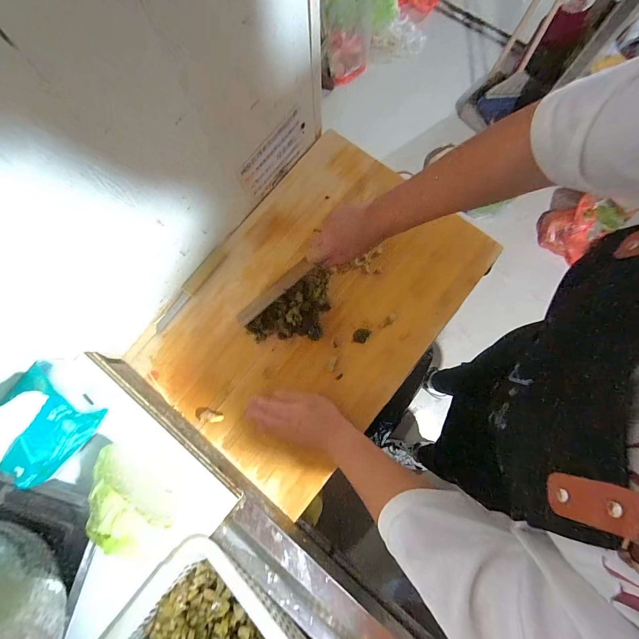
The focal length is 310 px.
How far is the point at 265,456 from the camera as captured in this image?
48.5 centimetres

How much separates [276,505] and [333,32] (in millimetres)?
1739

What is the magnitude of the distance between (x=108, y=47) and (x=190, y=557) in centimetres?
54.1

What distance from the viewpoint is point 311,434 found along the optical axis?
42.3 centimetres

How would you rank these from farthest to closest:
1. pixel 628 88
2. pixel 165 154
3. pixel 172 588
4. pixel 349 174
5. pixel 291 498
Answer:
pixel 349 174 → pixel 291 498 → pixel 172 588 → pixel 165 154 → pixel 628 88

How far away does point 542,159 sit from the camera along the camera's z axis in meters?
0.29

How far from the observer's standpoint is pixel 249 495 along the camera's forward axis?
435 mm

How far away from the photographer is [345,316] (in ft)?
1.67

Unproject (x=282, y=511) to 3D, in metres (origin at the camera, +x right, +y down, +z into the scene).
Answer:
(-0.057, 0.292, 0.465)

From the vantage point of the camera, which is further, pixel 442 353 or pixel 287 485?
pixel 442 353

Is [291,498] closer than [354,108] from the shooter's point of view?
Yes

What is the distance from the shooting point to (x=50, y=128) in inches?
9.47

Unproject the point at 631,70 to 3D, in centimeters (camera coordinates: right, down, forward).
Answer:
(23.1, -18.5, 22.7)

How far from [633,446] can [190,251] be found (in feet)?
1.73

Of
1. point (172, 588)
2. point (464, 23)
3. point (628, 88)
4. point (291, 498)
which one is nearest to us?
point (628, 88)

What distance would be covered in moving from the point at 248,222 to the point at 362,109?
1617 mm

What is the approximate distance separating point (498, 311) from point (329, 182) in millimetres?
1035

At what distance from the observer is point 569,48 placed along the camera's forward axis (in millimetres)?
1155

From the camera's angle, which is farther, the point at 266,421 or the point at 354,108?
the point at 354,108

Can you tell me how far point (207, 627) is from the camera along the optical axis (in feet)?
1.24

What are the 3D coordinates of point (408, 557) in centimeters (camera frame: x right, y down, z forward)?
(7.8, 20.7, 26.6)

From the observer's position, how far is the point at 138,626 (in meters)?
0.38

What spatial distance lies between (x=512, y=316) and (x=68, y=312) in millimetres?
1419
